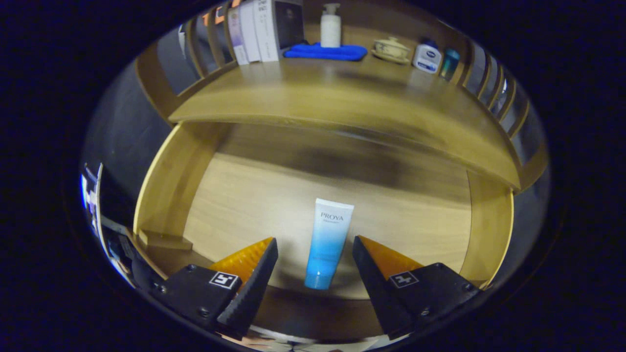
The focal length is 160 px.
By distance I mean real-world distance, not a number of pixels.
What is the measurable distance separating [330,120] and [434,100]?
0.149m

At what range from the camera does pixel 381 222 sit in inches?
7.47

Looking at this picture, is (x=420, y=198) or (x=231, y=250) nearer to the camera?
(x=231, y=250)

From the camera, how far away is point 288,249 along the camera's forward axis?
17.6 centimetres

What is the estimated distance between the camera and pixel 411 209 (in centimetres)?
19.5

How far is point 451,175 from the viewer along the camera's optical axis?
0.211 metres

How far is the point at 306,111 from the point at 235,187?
0.553ft

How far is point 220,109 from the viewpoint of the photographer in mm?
117

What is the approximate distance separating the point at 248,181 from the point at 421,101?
249 mm

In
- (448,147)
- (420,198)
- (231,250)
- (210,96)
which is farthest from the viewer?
(420,198)

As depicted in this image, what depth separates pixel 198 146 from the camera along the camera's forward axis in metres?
0.193

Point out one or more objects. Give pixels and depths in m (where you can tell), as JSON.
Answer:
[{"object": "white-and-blue tube", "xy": [328, 239]}, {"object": "white pump bottle", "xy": [330, 27]}, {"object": "teal bottle", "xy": [449, 63]}, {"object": "white jar", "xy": [427, 57]}, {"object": "small wooden block", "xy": [164, 239]}, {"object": "countertop", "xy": [342, 102], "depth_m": 0.108}]

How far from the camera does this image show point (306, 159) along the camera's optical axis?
227 mm

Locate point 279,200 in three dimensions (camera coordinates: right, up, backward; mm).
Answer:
(-50, -33, -203)

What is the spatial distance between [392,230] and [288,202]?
14.7 centimetres

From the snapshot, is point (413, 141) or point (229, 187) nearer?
point (413, 141)

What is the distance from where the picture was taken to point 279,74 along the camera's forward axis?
0.146 m

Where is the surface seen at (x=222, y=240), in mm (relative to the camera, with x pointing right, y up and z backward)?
(-133, -100, -175)
